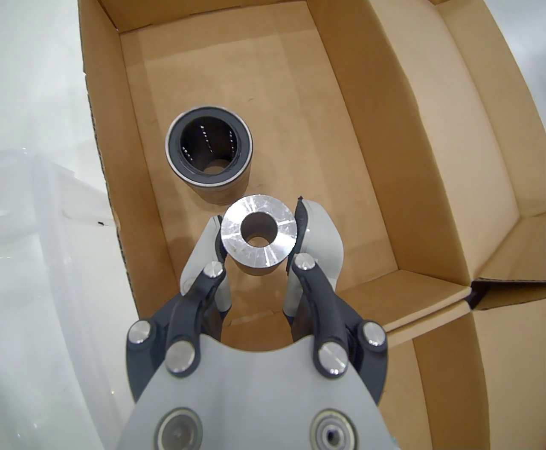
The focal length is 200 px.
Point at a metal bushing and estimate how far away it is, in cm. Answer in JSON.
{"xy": [207, 142], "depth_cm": 14.6}
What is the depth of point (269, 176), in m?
0.189
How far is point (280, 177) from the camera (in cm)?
19.0
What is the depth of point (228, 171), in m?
0.119
